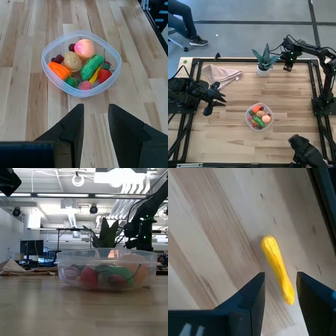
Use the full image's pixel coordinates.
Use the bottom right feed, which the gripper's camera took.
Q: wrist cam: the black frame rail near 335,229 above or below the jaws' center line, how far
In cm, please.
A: 3.2 cm up.
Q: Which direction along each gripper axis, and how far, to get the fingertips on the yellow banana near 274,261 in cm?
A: 0.5 cm to the left, then 0.2 cm up, then 2.6 cm forward.
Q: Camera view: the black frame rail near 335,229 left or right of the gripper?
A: Right.
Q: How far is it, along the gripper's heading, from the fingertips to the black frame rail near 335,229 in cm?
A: About 1.8 cm.
